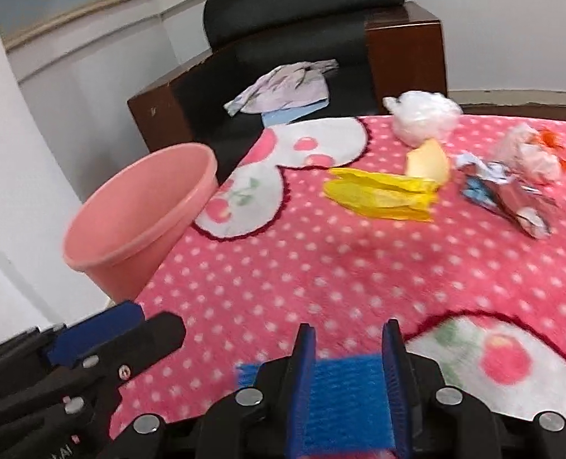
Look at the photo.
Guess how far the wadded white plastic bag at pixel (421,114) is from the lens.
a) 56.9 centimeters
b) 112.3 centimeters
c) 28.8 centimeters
c

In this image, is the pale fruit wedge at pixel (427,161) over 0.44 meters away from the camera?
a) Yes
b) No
b

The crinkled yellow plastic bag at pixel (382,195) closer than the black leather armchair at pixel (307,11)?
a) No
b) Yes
b

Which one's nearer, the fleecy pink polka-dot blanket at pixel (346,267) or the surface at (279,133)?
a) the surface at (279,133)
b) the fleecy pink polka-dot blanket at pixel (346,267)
b

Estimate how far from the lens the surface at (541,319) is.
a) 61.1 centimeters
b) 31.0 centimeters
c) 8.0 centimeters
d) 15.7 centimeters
d

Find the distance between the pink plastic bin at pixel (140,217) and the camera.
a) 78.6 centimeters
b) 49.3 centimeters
b

